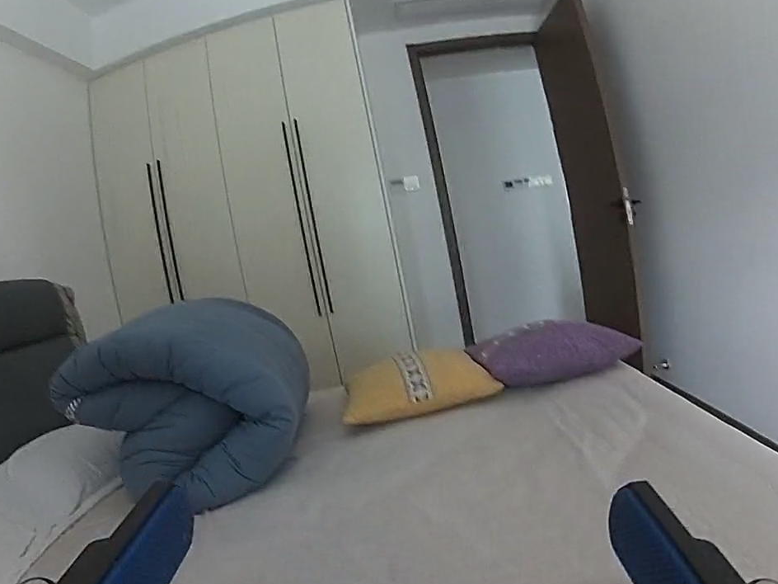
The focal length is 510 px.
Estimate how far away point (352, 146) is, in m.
2.336
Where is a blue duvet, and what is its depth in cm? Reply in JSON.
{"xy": [203, 384], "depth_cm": 96.8}
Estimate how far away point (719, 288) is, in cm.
177.6
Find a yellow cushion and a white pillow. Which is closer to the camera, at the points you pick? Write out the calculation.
Yellow cushion: at (405, 384), depth ~ 129.9 cm
White pillow: at (39, 481), depth ~ 102.6 cm
Depths: 102.6 < 129.9
Answer: white pillow
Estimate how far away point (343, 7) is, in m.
2.218
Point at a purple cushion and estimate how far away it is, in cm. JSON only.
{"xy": [547, 350], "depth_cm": 127.5}
